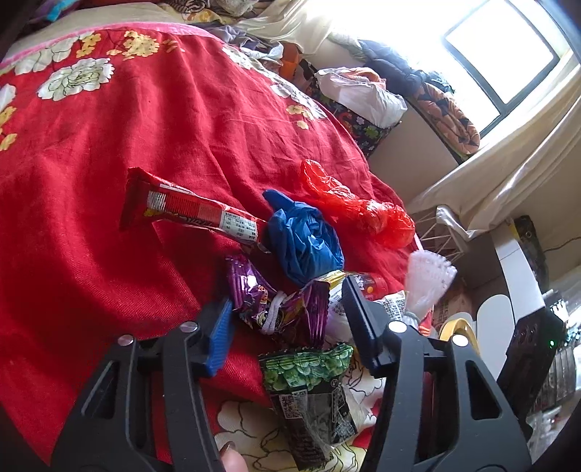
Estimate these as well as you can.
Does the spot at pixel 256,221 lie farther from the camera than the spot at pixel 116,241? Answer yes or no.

yes

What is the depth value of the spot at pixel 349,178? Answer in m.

0.266 m

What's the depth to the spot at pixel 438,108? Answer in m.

1.007 m

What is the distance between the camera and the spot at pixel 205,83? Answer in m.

0.226 m

